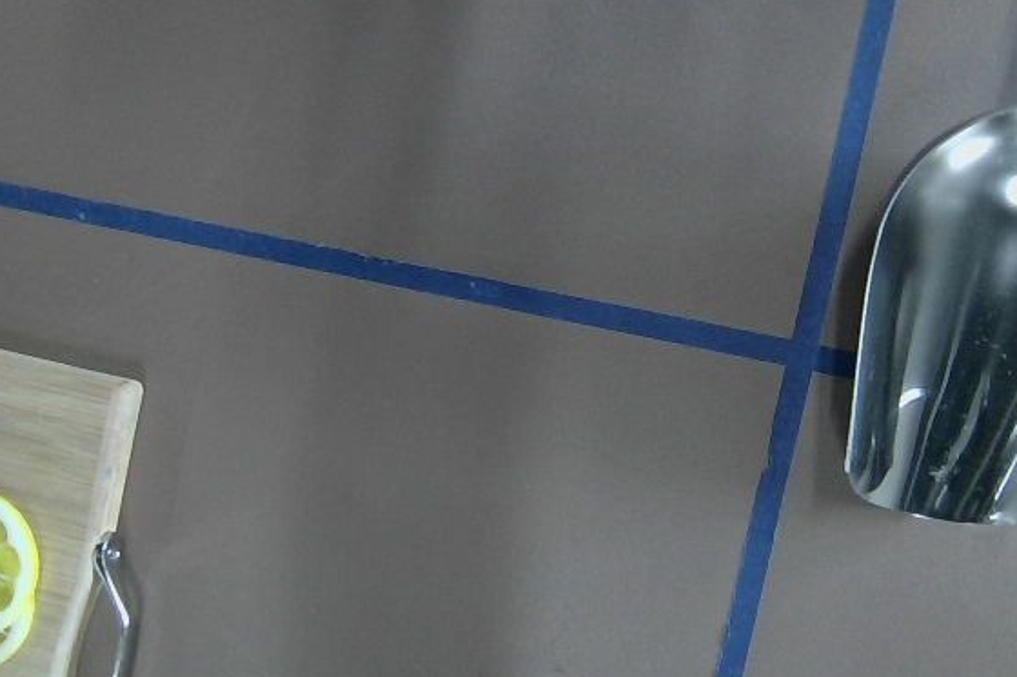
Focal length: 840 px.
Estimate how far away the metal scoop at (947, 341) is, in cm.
30.3
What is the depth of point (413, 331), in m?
0.33
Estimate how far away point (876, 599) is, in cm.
31.8
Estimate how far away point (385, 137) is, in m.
0.33
